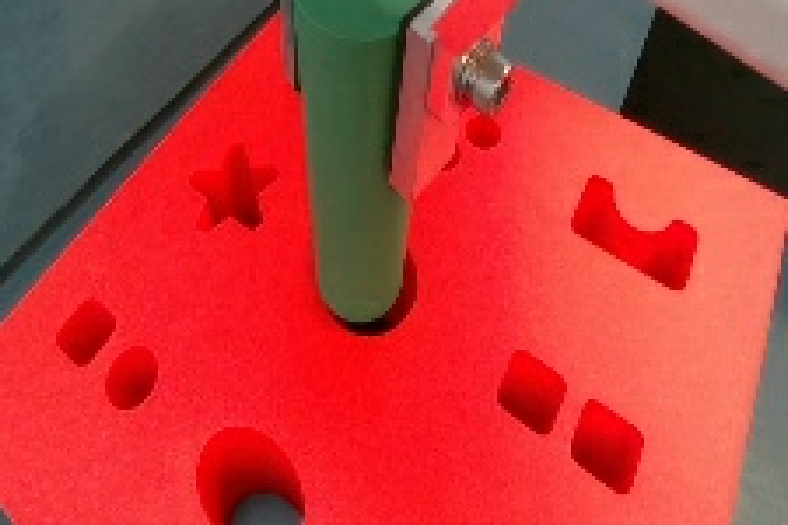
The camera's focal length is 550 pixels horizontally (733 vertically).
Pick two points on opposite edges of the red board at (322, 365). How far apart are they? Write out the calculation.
Physical size ≈ 25.0 cm
Edge pixels: (17, 307), (743, 445)
Size in pixels = √((743 - 17)² + (445 - 307)²) = 739 px
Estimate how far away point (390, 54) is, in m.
0.116
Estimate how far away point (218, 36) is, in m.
0.338
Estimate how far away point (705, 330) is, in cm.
18.5
